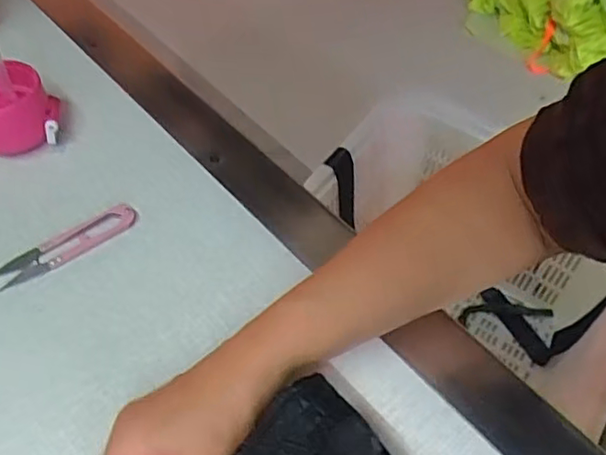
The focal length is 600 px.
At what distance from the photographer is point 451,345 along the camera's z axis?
447mm

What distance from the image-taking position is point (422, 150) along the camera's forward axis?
126.8cm

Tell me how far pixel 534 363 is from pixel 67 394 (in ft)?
3.66

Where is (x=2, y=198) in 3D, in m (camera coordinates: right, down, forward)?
(-0.233, -0.022, 0.474)

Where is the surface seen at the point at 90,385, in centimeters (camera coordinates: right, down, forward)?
(-13.2, 9.9, 38.0)

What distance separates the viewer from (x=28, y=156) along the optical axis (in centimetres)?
49.9

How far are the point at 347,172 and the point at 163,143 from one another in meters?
0.63

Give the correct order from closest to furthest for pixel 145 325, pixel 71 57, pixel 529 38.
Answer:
1. pixel 145 325
2. pixel 71 57
3. pixel 529 38

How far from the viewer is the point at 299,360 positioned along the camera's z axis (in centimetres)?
32.2

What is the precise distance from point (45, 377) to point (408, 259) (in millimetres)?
238

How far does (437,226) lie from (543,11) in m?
2.04

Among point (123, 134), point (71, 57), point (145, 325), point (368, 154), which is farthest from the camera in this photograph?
point (368, 154)

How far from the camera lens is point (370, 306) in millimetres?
332

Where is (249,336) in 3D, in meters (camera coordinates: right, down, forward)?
(-0.029, 0.059, 0.328)

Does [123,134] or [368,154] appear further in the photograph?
[368,154]

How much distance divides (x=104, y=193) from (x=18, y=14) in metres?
0.28

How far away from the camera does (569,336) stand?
1170mm

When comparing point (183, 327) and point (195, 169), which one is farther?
point (195, 169)

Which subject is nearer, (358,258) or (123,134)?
(358,258)

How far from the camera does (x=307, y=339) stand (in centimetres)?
31.9

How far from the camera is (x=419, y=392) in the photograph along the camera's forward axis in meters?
0.38

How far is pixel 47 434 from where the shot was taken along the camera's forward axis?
361 mm

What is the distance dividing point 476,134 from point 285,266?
998 millimetres
